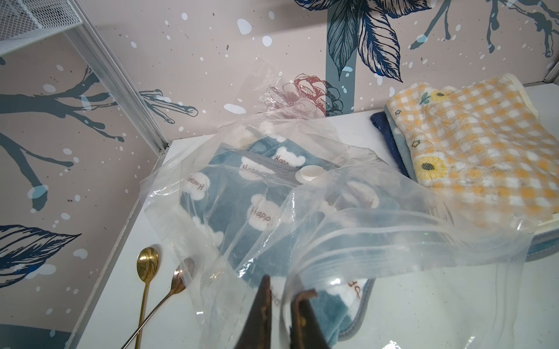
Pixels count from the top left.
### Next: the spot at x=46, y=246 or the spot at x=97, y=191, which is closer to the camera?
spot at x=46, y=246

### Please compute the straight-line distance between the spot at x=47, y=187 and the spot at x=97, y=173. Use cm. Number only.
9.8

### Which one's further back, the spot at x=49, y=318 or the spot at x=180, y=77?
spot at x=180, y=77

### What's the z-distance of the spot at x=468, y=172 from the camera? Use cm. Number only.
31.6

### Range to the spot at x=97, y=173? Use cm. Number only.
44.7

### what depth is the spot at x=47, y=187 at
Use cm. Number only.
35.2

